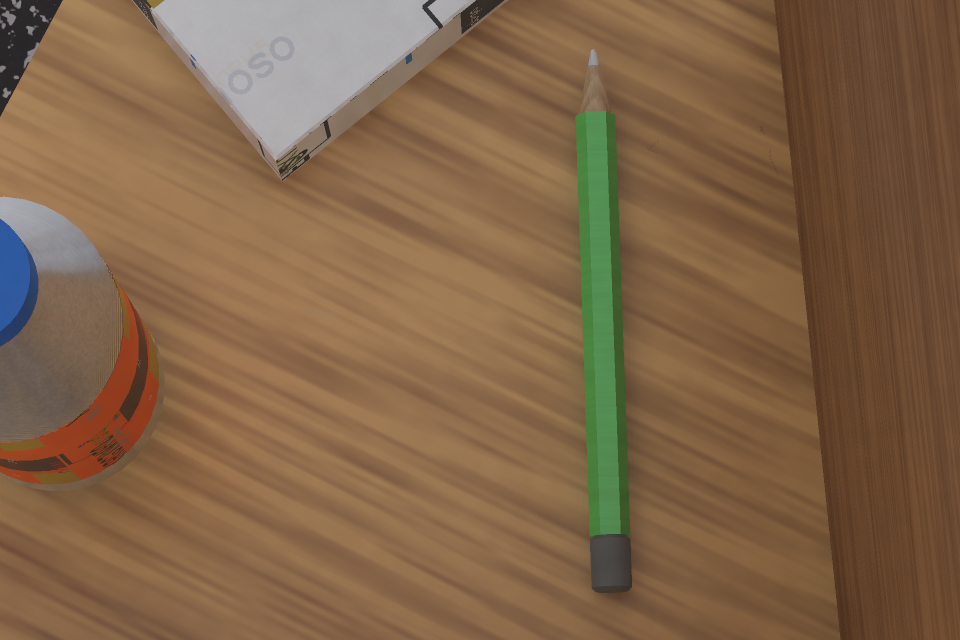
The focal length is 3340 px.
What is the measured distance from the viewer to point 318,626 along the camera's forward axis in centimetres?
86.2

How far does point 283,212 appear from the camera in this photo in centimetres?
88.1

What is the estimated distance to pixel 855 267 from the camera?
759 millimetres

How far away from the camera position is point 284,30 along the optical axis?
861 millimetres

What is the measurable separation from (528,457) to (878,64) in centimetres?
21.2

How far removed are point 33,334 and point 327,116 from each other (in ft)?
0.480

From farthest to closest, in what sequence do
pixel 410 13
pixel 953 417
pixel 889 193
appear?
1. pixel 410 13
2. pixel 889 193
3. pixel 953 417

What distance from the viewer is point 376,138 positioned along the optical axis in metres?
0.884

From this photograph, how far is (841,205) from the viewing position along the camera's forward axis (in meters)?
0.776

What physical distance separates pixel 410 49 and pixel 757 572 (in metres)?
0.162

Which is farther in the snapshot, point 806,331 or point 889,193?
point 806,331

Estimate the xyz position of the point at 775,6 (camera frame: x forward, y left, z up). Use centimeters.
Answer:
(88.7, -7.9, 8.3)

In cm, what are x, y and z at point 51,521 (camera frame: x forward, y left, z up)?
(86.8, 11.1, -5.2)

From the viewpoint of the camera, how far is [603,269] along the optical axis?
867mm

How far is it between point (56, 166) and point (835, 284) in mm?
216

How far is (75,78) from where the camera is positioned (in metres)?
0.887

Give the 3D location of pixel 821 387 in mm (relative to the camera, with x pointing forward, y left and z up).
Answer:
(854, -87, -17)

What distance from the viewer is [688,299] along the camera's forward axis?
876 millimetres

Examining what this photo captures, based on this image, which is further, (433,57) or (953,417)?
(433,57)

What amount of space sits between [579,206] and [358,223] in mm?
59

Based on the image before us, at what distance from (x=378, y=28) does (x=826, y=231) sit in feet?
0.434

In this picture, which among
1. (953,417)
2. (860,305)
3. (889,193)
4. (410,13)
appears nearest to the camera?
(953,417)
